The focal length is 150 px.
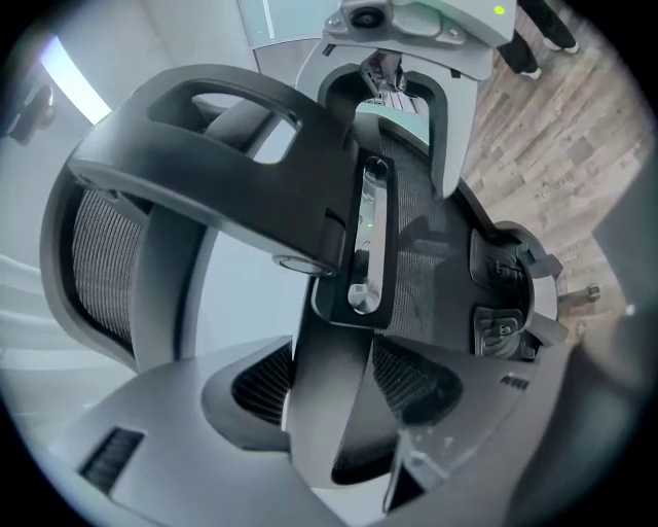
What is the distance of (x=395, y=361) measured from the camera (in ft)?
0.22

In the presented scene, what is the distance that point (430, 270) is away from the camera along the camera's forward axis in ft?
0.66

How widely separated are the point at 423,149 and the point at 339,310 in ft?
1.01

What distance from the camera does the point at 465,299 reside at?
0.21 meters

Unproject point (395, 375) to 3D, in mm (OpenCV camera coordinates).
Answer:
(32, 57, 66)

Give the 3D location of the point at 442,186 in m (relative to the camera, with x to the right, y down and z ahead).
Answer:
(0.084, -0.057, 0.096)

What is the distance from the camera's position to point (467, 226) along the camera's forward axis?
0.24 metres

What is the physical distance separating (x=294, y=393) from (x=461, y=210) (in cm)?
36.9

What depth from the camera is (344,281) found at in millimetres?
76

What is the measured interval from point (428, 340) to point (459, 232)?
0.19 m

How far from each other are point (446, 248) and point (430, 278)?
0.07 m

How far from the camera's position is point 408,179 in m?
0.21

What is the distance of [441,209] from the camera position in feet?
0.74

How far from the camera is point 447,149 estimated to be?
7.7 cm

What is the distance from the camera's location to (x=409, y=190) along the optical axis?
8.30 inches

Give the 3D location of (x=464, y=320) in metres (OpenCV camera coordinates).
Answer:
(0.224, 0.098, 0.208)

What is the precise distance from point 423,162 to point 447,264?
0.19 metres
